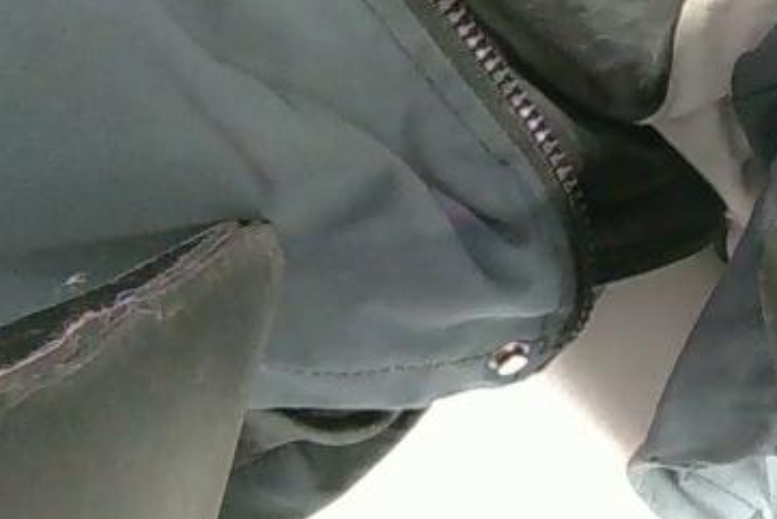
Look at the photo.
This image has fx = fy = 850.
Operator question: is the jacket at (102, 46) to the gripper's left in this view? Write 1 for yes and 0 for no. 1
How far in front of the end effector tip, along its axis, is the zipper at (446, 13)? 1.9 cm
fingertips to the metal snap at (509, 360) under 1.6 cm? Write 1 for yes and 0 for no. 0
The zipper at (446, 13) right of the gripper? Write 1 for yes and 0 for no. 0
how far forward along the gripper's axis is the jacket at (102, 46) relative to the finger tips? 1.0 cm
